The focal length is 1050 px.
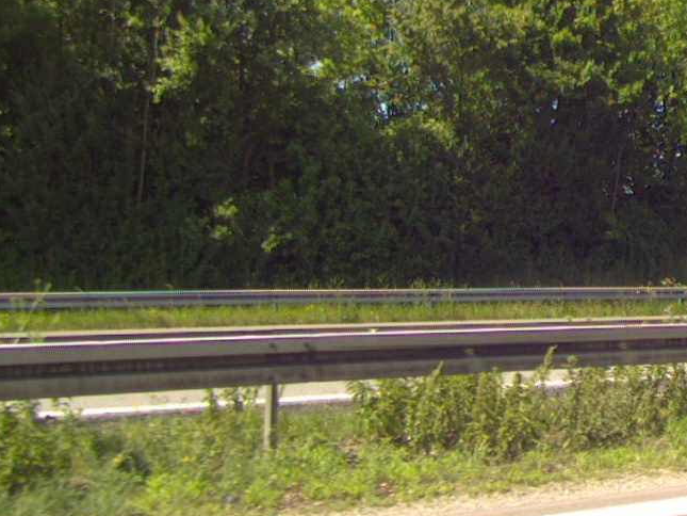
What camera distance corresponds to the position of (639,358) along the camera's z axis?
8.18m

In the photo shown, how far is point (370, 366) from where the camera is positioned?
715 centimetres

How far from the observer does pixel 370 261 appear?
31218 mm

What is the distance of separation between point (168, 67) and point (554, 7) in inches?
463

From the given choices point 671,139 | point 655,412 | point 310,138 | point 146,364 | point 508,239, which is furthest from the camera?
point 671,139

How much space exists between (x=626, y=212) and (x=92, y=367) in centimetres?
2983

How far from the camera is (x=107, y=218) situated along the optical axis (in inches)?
1136

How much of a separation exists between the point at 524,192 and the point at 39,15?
14.3 metres

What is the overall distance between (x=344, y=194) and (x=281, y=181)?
1770mm

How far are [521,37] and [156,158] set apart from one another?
37.1 ft

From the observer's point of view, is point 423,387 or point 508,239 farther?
point 508,239

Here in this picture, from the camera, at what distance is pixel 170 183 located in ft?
98.0

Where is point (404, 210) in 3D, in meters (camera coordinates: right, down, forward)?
(1.79, -1.29, 30.07)

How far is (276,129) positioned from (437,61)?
195 inches

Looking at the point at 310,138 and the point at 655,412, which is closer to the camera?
the point at 655,412

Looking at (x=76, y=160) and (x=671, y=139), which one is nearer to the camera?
(x=76, y=160)

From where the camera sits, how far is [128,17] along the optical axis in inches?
1111

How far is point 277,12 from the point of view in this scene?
2933 centimetres

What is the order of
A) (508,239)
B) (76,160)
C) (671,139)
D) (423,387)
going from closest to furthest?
1. (423,387)
2. (76,160)
3. (508,239)
4. (671,139)

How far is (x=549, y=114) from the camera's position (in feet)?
111

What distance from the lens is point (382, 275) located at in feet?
101

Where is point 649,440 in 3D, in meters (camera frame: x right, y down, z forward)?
(2.10, 1.22, 7.01)

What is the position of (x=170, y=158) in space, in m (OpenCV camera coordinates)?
(-4.44, -2.55, 29.30)
